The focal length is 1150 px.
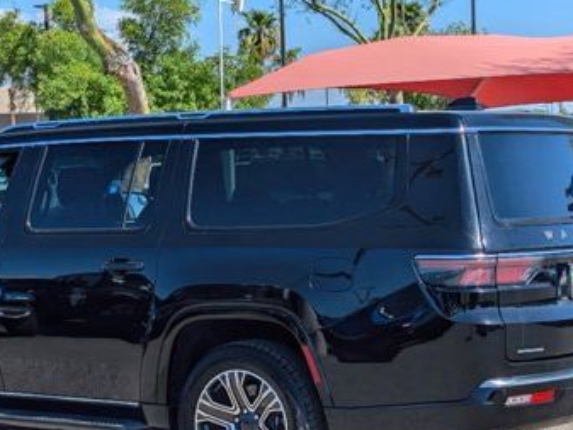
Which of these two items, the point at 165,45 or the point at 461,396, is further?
the point at 165,45

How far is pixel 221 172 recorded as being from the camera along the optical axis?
5.78m

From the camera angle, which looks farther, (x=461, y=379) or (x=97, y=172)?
(x=97, y=172)

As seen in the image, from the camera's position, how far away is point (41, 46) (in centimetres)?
4322

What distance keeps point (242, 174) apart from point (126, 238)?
69cm

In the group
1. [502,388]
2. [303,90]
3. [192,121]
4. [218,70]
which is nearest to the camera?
[502,388]

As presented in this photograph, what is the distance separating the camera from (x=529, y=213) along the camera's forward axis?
542cm

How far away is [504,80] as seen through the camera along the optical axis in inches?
595

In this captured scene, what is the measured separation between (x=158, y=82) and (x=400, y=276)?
2894 centimetres

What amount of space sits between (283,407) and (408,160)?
1284mm

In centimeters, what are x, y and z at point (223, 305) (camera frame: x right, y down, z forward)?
(-30, 43, 546)

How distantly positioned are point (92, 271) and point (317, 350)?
131cm

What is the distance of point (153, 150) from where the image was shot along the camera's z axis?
6.00m

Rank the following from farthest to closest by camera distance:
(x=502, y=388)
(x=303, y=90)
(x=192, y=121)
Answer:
(x=303, y=90) > (x=192, y=121) > (x=502, y=388)

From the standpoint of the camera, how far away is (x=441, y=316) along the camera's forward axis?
5.06 m

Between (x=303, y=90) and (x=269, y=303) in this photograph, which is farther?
(x=303, y=90)

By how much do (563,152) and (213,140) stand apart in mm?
1741

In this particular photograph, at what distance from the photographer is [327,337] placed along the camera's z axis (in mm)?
5230

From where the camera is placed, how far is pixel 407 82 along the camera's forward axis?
46.4 feet

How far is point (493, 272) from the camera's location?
16.7 feet

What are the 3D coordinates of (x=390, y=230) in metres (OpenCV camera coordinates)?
(0.46, 0.07, 5.24)

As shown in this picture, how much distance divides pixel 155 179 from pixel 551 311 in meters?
2.06

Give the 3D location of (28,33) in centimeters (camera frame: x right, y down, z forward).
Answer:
(-1056, -745, 4683)
